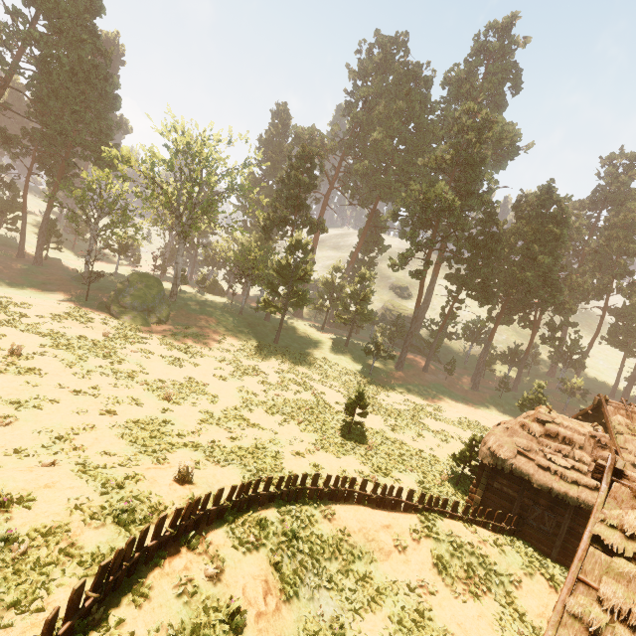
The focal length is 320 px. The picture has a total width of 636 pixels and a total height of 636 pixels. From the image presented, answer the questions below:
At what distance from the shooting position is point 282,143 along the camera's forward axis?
65000 mm

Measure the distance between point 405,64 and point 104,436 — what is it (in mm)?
67035

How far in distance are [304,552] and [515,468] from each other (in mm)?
11648

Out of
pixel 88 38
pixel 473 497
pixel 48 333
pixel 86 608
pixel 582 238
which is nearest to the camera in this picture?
pixel 86 608

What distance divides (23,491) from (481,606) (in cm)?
1678

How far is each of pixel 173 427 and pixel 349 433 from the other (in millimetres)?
11509

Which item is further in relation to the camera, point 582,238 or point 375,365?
point 582,238

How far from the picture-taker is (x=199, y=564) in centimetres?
934

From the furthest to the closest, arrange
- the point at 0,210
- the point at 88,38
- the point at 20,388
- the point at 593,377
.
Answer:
1. the point at 593,377
2. the point at 0,210
3. the point at 88,38
4. the point at 20,388

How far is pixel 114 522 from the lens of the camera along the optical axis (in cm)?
912

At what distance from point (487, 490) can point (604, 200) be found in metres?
65.9

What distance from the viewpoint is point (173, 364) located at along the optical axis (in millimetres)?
25984

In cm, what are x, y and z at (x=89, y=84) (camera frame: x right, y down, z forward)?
(-2831, -2892, 3947)

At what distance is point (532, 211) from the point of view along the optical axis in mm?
44406

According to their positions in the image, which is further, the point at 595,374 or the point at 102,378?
the point at 595,374

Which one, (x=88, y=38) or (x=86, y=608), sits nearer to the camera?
(x=86, y=608)

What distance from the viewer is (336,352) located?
1698 inches

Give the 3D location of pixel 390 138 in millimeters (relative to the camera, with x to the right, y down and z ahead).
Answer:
(12305, -30636, 54312)

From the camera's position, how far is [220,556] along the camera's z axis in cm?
987

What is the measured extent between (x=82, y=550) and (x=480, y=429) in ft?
101

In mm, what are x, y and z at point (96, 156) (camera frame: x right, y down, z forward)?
(-28616, -20900, 41156)

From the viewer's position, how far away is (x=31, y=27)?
37250 millimetres

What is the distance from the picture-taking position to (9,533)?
7484mm
